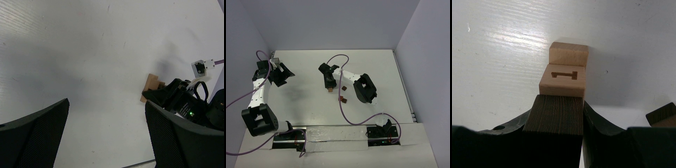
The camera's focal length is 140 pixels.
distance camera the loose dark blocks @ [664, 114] 0.137 m
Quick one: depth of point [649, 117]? 0.147 m
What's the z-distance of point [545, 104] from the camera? 0.084 m
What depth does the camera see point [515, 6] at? 0.108 m
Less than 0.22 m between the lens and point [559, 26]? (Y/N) Y
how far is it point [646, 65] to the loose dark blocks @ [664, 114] 0.056 m
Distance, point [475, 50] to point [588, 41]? 0.102 m
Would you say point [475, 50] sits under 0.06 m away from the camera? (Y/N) N
